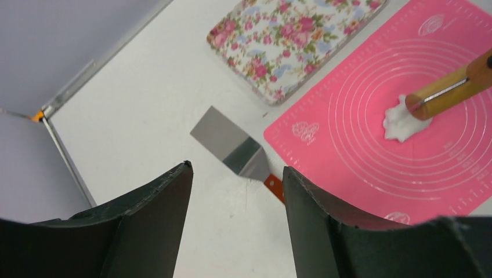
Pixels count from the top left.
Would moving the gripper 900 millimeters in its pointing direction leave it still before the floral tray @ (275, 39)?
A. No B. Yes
A.
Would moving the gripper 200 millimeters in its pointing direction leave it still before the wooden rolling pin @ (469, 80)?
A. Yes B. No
B.
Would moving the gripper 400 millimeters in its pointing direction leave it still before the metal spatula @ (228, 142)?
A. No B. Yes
A.
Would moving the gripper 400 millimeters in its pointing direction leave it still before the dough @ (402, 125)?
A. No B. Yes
A.
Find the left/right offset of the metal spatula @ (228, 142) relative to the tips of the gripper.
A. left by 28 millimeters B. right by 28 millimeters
A.
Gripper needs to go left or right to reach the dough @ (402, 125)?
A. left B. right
B.
